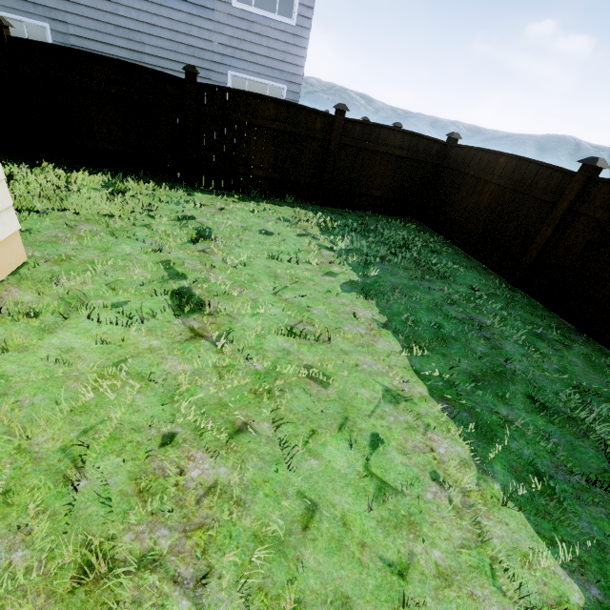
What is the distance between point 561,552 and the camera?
191 cm

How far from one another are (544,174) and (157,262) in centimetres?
649

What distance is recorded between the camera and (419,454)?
2.29 metres

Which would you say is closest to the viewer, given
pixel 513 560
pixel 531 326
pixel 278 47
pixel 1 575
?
pixel 1 575

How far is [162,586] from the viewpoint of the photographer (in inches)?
55.9

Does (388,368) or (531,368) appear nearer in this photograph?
(388,368)

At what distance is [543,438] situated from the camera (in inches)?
105

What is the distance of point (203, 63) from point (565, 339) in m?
12.2

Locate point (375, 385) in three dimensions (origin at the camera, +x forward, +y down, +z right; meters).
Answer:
(2.81, 0.74, 0.65)

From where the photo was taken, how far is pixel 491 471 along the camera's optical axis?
2293 mm

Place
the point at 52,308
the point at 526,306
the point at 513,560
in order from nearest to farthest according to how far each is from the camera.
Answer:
the point at 513,560 → the point at 52,308 → the point at 526,306

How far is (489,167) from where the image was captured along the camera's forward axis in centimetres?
648

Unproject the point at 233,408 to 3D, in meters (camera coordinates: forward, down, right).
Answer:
(2.30, 0.78, -0.54)

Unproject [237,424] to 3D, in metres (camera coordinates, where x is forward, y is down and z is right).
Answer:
(2.20, 0.86, -0.48)

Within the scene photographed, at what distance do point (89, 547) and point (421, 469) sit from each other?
2.02 m

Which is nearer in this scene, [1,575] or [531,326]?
[1,575]

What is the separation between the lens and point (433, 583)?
1639mm

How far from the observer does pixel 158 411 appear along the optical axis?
2.16 meters

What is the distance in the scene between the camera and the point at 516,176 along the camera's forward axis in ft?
19.3

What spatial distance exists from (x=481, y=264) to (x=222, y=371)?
6117 millimetres

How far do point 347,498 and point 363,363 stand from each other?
1.32 meters

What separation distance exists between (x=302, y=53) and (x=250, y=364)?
1177 centimetres
